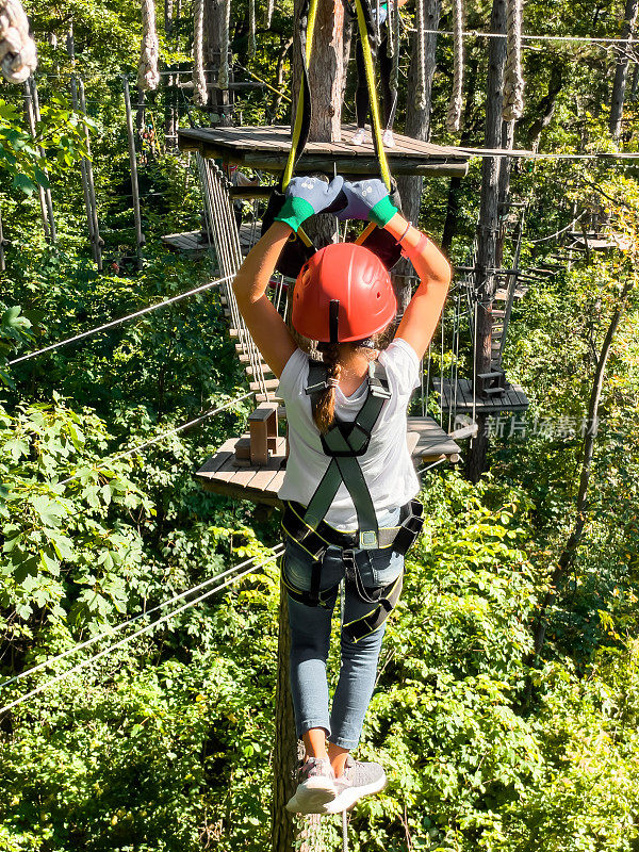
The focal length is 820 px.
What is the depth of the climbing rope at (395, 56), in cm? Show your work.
Edges: (399, 0), (393, 99)
Physical size ≈ 35.2 cm
Size in pixels = √((399 - 393)² + (99 - 0)²) = 99 px
Distance = focal length · physical size / size in pixels = 820 · 35.2 / 99 = 291.6 cm
